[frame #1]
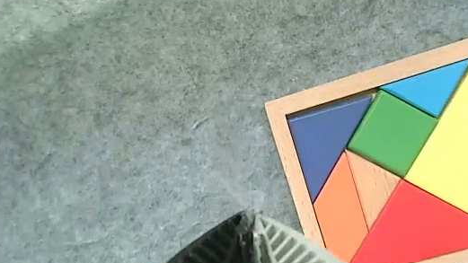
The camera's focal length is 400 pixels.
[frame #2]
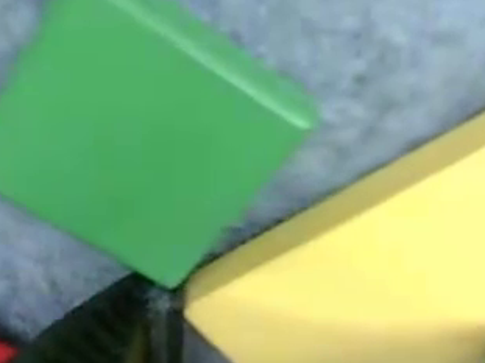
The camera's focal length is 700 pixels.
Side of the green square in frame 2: left.
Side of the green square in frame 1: right.
